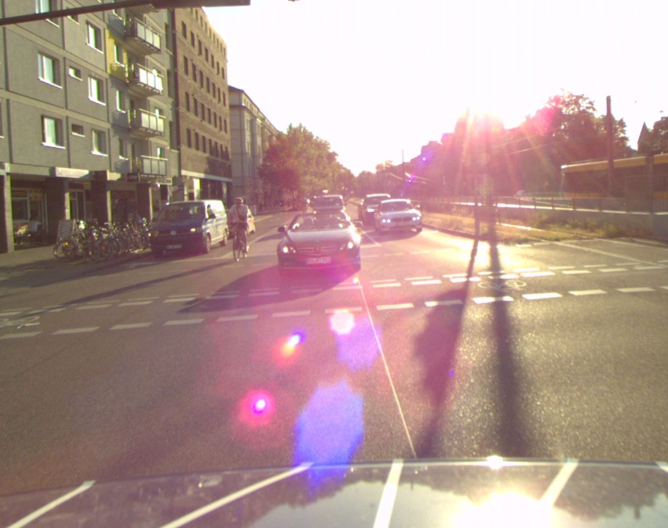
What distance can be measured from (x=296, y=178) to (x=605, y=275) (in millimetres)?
68726

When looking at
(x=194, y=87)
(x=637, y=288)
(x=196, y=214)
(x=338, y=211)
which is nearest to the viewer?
(x=637, y=288)

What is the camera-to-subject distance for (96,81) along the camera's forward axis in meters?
28.5

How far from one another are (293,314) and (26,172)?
62.9 ft

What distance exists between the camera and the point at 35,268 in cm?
1708

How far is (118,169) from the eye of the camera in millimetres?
30888

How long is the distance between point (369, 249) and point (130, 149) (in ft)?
70.9

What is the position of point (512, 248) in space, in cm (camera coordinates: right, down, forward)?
(521, -46, 1440)

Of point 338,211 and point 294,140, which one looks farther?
point 294,140

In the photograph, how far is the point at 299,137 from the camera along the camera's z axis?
2936 inches

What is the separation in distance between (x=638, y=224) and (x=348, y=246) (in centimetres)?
966

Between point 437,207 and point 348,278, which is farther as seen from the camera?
point 437,207

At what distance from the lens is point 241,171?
247ft

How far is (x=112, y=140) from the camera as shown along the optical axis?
30166 mm

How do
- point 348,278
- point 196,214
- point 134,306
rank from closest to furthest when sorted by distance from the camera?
point 134,306 → point 348,278 → point 196,214

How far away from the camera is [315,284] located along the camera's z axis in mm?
10683

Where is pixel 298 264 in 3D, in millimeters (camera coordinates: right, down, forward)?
(-646, -24, 10796)

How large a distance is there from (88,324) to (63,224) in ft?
62.5

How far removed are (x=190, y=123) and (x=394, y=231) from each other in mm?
30912

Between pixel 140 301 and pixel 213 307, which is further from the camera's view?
pixel 140 301

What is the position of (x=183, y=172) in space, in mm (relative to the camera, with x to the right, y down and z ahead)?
(-11860, -7583, 43094)

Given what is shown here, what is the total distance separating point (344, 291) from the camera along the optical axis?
960 cm

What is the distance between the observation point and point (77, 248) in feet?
58.2
